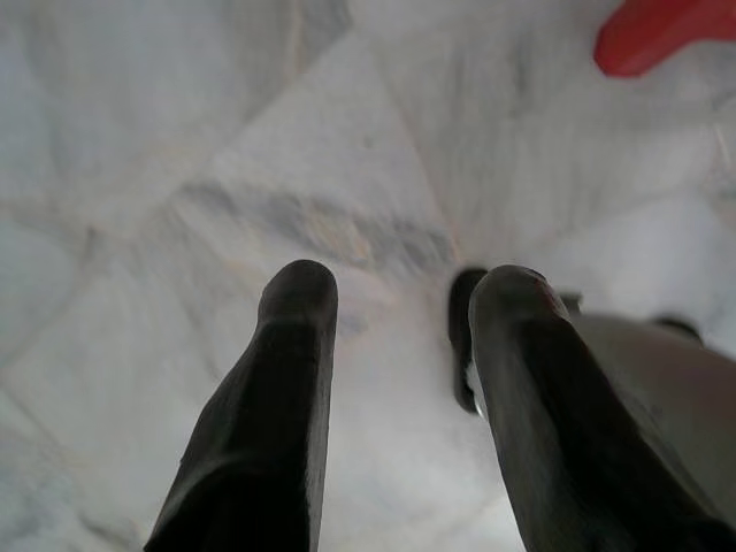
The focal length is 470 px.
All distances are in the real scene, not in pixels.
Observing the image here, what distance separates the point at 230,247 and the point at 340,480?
1.192ft

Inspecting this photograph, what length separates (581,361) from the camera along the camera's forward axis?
66mm

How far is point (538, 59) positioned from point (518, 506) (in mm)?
644

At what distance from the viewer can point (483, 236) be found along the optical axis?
2.025ft

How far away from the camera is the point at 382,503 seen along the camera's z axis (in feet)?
2.132

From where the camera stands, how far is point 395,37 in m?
0.609

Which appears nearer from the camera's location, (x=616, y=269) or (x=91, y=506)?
(x=616, y=269)

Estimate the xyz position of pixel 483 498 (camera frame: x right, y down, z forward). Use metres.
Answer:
(0.157, 0.307, 0.638)

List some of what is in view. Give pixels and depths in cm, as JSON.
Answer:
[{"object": "red stool", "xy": [660, 33], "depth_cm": 49.3}]

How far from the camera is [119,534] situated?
69.8cm

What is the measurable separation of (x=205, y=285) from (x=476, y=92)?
45.7 centimetres

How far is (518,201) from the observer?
0.611 metres

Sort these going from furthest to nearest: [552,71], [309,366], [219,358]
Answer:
[219,358] > [552,71] > [309,366]

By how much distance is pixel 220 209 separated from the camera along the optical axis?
0.646 meters

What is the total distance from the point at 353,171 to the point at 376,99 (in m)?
0.101

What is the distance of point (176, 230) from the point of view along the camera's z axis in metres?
0.654

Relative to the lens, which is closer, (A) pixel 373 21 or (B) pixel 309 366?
(B) pixel 309 366

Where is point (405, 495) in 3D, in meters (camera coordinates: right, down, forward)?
(0.049, 0.306, 0.646)
